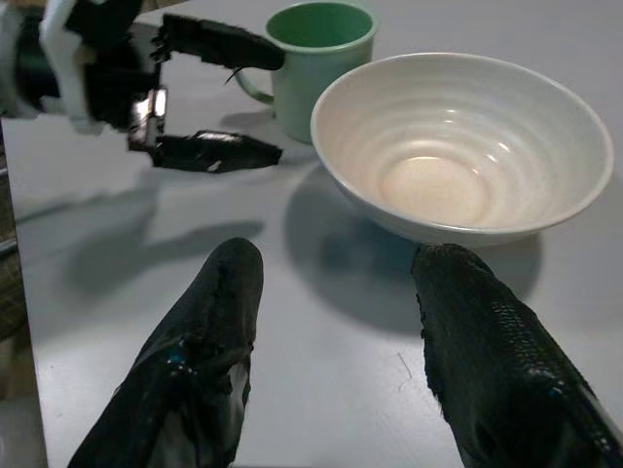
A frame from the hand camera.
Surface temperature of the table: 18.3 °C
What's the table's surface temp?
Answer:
18.3 °C
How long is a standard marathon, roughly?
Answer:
A marathon is about 42.2 km long.
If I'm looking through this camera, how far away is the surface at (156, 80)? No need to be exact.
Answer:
8 inches
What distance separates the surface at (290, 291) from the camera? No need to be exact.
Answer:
9 inches
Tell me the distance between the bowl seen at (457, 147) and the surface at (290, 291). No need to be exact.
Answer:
6 inches
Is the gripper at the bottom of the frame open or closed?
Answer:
Open
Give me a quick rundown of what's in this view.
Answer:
A white bowl and a green mug sit on a pale tabletop. Two dark gripper fingers reach in from the bottom edge, and another black-fingered gripper comes in from the upper left near the mug.
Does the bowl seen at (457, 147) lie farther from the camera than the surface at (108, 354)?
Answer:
yes
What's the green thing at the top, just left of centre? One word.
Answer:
Mug
